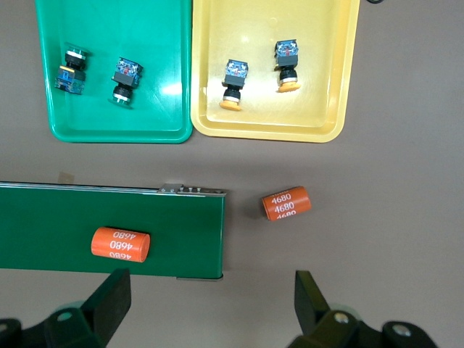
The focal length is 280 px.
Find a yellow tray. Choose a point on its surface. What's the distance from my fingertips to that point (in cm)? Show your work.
Where the fingertips would meet: at (215, 277), depth ≈ 16.4 cm
Yellow tray: at (242, 30), depth ≈ 47.9 cm
Forward = object depth - fingertip depth = 47.9 - 16.4 = 31.5 cm
Right of the fingertips ≈ 2.6 cm
Down from the fingertips ≈ -30.8 cm
Straight-line distance = sqrt(forward^2 + right^2 + down^2) = sqrt(31.5^2 + 2.6^2 + (-30.8)^2) = 44.1 cm
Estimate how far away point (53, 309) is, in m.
0.586
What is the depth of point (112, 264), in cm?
49.1
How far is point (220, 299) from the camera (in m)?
0.578
